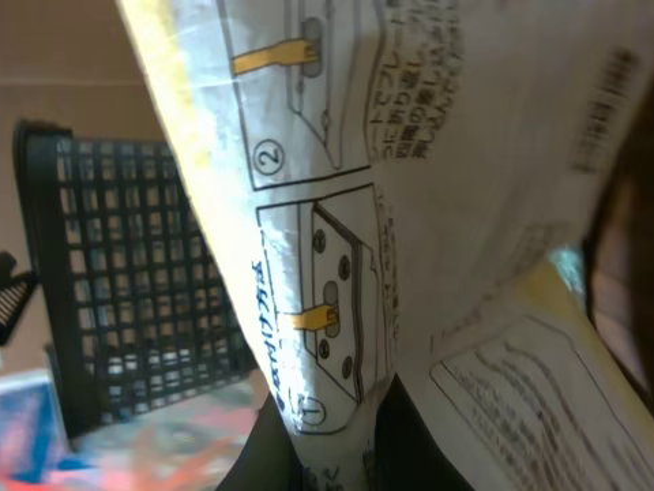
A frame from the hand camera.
* **farther item, the spot at (225,347) vs the spot at (350,377):** spot at (225,347)
* **the spot at (226,411) z distance from camera (inches):** 48.8
* **measured distance the spot at (409,437) to the spot at (177,235) (inches):** 21.3
* **range the spot at (70,265) to the spot at (26,36) (inches):** 18.3
* **camera range to the spot at (26,36) (inches):** 28.4
* **the spot at (409,437) distance to camera (inches):** 2.5
